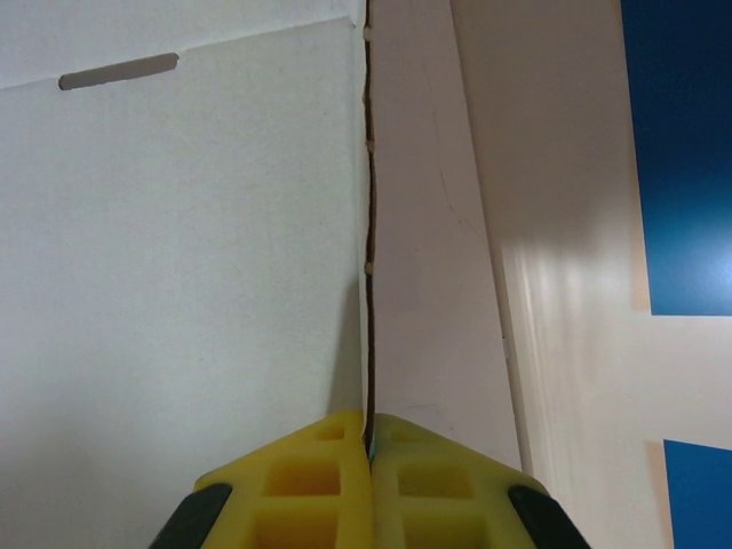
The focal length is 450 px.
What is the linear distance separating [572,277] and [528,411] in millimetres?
166

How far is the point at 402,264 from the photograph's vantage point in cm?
33.3

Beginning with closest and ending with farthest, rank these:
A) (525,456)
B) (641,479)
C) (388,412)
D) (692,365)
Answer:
(388,412) < (692,365) < (641,479) < (525,456)

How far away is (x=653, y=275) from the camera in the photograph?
15.80 inches

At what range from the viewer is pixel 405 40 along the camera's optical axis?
0.352m

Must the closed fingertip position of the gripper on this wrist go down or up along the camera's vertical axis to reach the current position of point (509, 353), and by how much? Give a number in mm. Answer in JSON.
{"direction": "down", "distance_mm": 54}

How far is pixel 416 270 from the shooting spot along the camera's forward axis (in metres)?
0.348

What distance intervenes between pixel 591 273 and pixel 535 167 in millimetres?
117

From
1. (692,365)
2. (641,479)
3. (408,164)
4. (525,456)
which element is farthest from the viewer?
(525,456)

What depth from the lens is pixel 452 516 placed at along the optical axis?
6.0 cm

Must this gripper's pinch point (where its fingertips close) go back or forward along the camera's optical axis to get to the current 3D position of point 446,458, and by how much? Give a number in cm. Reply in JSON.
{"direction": "back", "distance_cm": 2.0}

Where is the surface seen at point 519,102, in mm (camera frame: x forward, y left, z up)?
(435, -152, 168)

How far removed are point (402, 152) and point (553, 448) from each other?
14.90 inches

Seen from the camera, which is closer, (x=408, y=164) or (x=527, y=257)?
(x=408, y=164)

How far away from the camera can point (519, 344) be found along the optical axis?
49.6 cm

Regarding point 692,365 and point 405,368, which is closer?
point 405,368

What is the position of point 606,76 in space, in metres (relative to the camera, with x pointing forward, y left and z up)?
(0.387, -0.211, 0.172)

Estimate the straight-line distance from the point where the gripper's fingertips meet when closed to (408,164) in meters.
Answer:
0.283

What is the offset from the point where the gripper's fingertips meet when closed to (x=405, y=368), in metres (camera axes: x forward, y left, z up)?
(0.236, -0.029, -0.036)

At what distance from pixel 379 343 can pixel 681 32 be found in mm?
339

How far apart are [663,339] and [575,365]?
8.6 centimetres

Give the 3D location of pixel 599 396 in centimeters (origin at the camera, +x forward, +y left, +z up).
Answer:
(45.6, -24.1, -12.5)

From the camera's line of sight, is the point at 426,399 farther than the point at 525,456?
No

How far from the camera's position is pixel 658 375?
41.8 centimetres

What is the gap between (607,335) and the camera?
0.437m

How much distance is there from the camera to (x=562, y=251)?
1.459 feet

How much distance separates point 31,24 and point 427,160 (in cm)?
26.7
